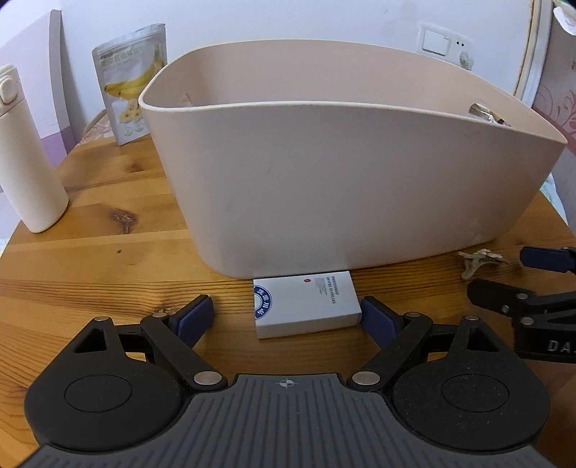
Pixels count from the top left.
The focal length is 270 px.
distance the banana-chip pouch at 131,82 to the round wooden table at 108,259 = 24.1 centimeters.
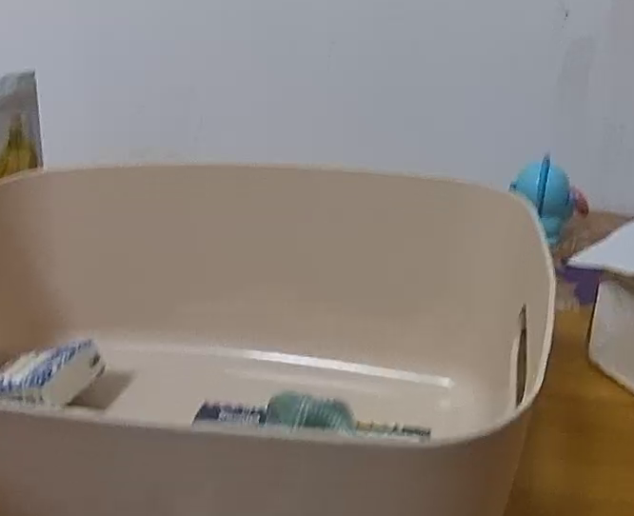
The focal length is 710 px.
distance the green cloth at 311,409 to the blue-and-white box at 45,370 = 14.7 centimeters.
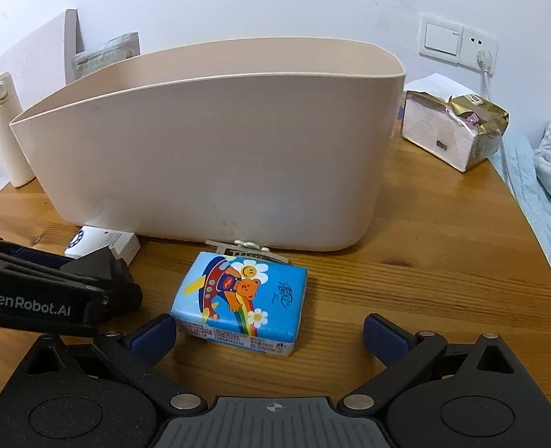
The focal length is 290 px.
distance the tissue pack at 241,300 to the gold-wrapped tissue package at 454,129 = 28.1 centimeters.
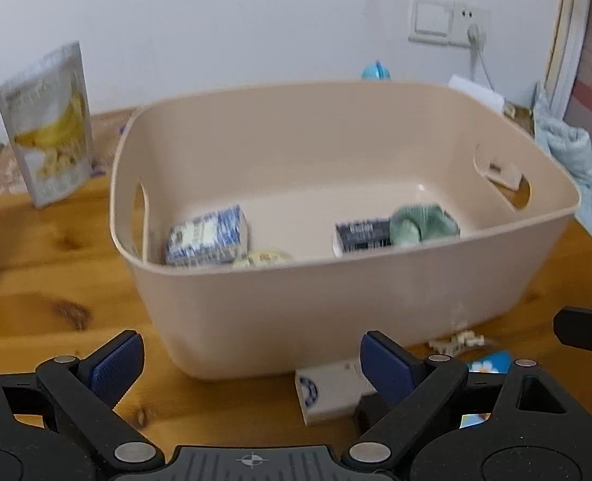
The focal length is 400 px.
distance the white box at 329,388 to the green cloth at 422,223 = 14.2 centimeters.
